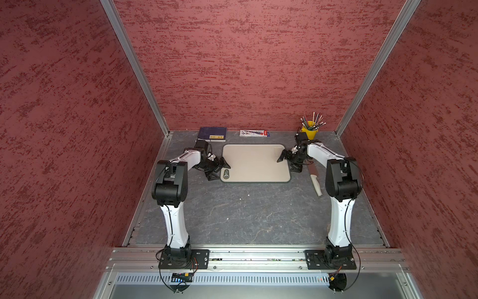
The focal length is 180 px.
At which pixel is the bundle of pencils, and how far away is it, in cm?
(317, 121), 110.6 cm
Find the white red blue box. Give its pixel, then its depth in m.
(248, 133), 1.203 m
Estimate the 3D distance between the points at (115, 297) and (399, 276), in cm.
113.5
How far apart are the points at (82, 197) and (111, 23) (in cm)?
70.1
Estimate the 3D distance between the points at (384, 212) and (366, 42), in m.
0.810
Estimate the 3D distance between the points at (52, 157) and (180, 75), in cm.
63.8
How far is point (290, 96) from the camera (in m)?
1.054
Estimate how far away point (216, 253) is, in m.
0.779
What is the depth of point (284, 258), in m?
0.771
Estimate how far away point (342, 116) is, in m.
1.174
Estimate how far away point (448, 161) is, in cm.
59.8
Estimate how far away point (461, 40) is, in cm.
56.5
